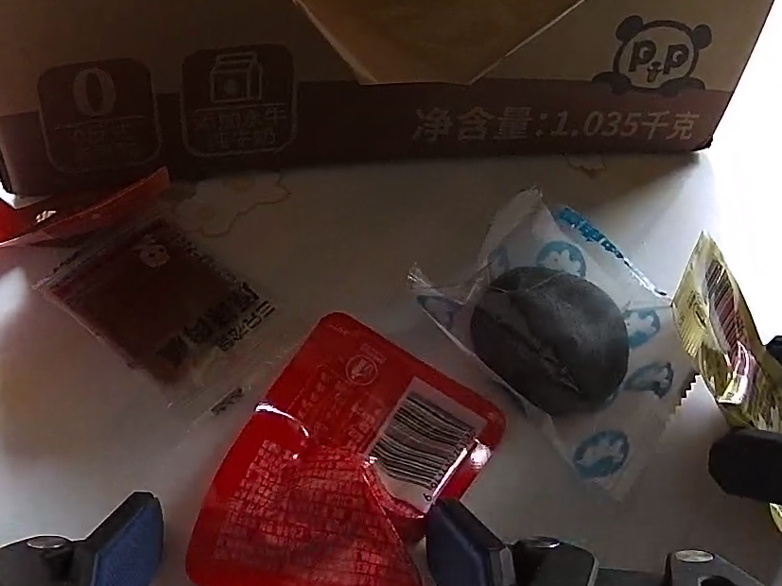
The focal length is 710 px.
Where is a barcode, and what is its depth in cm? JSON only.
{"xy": [423, 440], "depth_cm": 17.3}
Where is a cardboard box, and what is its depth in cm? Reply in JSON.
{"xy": [212, 31], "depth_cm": 19.3}
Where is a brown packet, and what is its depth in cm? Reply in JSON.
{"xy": [742, 376], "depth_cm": 16.5}
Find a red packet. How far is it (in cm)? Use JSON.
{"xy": [322, 491], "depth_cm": 15.8}
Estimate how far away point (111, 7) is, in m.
0.181
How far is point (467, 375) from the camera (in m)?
0.195
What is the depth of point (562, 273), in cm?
18.5
